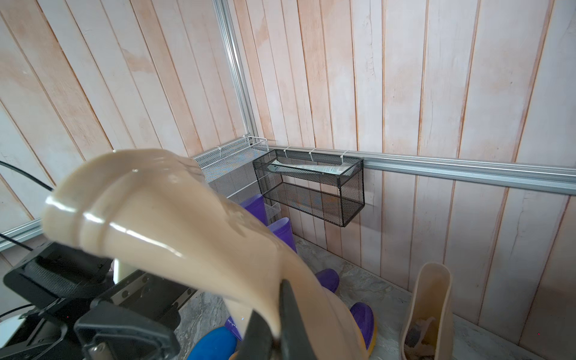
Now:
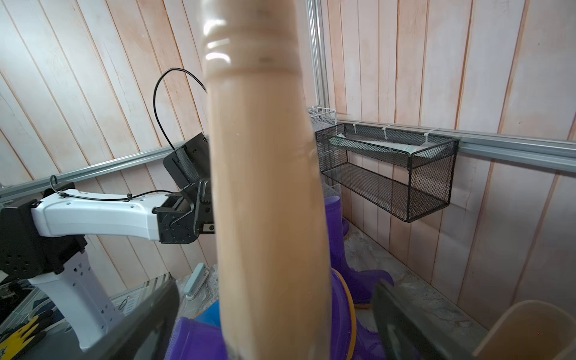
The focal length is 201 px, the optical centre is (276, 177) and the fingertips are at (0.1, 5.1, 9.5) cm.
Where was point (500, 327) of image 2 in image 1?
[418, 286]
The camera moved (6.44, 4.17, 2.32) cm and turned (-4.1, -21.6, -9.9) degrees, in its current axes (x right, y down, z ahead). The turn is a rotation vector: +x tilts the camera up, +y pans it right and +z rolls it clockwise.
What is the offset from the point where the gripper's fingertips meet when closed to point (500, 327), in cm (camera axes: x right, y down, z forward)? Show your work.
Match in image 1: (418, 286)
Lens distortion: small, but non-square pixels can throw off triangulation
Depth by eye ≈ 20.5 cm
Right of the camera ≈ 22.9 cm
Down from the camera ≈ 14.2 cm
From the fingertips = (right, down, depth) - fingertips = (22.9, 14.2, 20.5) - (0.1, 5.1, 9.5) = (22.8, 9.1, 11.0) cm
Between the fingers? no
